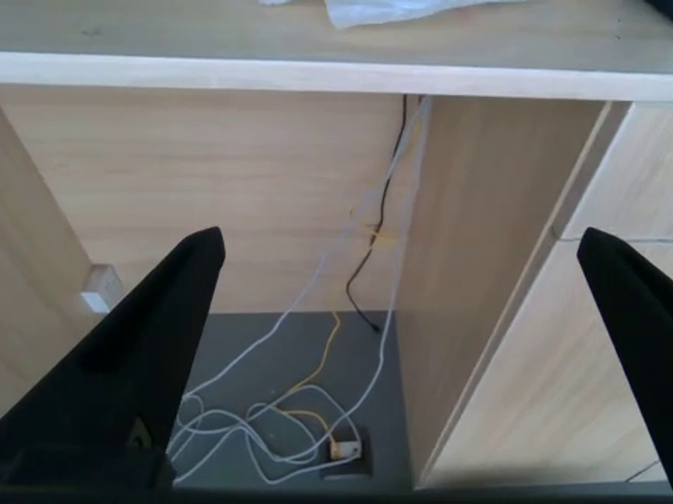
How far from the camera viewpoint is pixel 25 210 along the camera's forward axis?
3.273 feet

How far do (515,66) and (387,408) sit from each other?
3.523 ft

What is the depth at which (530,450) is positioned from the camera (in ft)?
2.716

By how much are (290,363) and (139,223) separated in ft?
1.774

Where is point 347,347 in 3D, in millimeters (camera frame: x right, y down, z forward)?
(33, 281, 1333)

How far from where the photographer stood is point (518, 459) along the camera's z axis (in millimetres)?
867

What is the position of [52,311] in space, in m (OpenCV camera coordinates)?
(-0.637, 0.136, 1.088)

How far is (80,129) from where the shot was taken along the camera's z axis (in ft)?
3.169

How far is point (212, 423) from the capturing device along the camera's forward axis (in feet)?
3.989

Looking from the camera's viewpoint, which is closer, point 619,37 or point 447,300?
point 619,37

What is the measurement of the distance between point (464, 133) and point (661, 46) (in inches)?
14.42

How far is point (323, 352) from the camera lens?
132.9 cm

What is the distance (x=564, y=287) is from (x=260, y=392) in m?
0.966

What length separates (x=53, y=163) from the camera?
1.023 metres

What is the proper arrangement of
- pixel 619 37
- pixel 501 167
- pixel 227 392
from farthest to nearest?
1. pixel 227 392
2. pixel 501 167
3. pixel 619 37

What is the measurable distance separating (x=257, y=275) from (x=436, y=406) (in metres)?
0.630

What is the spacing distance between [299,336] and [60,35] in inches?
43.60

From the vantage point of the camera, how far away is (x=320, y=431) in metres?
1.193

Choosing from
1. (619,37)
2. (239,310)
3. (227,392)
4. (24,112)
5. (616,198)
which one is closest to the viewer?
(619,37)

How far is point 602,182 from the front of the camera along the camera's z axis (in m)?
0.374

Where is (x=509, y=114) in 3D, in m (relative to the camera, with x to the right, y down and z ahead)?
(0.203, -0.161, 0.529)

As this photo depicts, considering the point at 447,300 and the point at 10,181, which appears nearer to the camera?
the point at 447,300

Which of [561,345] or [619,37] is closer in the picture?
[619,37]
